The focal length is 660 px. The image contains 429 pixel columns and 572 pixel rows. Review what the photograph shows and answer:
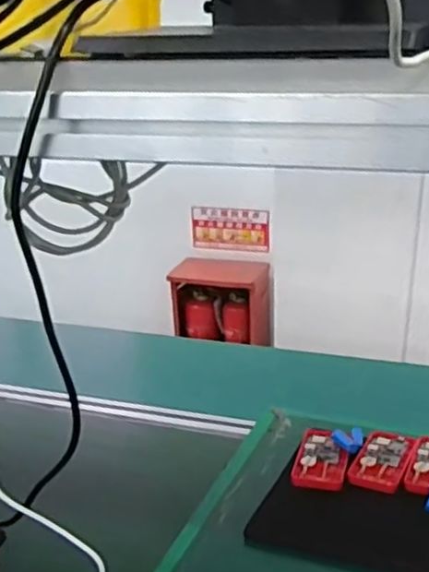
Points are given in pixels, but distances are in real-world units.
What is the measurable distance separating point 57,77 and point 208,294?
6.743 ft

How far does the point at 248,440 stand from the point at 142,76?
58.0cm

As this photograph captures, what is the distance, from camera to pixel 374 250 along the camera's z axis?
213.6 centimetres

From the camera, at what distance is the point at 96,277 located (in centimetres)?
270.4

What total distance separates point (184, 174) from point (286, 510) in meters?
1.976

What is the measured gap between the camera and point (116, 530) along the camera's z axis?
0.968 m

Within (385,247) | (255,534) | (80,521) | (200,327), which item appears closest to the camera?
(255,534)

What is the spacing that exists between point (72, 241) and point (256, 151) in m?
0.447

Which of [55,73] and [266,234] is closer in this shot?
[55,73]

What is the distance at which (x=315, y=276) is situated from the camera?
226.5 cm

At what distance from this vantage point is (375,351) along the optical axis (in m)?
2.164

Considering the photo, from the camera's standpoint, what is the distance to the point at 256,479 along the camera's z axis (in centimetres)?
80.3

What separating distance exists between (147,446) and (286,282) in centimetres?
139.2

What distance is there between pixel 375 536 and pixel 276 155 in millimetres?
509

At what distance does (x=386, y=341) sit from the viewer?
214.3 centimetres

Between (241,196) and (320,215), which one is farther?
(241,196)

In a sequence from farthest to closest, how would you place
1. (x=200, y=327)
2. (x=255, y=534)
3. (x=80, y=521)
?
(x=200, y=327) > (x=80, y=521) > (x=255, y=534)

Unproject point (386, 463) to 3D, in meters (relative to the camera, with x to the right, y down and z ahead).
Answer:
(0.215, 0.221, 0.788)

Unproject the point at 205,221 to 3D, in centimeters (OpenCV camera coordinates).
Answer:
(-2.7, -22.9, 258.9)

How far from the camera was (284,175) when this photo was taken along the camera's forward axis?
7.322 ft

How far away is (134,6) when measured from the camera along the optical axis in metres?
0.832

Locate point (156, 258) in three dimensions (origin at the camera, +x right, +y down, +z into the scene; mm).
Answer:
(-226, -96, 2744)

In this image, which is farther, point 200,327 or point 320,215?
point 200,327
